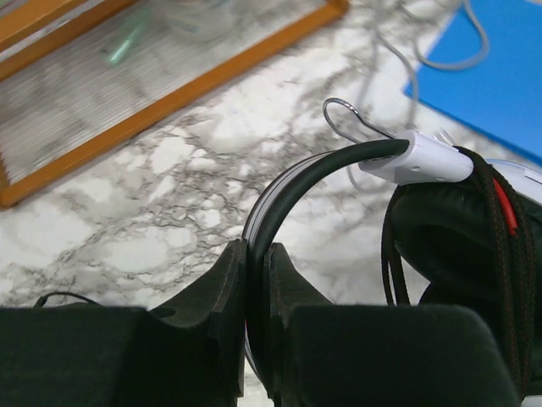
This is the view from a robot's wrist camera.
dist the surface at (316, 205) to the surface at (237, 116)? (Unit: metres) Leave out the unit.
0.145
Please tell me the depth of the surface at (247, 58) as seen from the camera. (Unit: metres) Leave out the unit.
0.389
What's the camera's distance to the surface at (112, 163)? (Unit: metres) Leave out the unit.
0.418
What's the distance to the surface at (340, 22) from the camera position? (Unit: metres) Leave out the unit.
0.405
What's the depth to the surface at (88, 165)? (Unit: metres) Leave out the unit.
0.422
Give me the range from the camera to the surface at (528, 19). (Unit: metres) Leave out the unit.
0.364
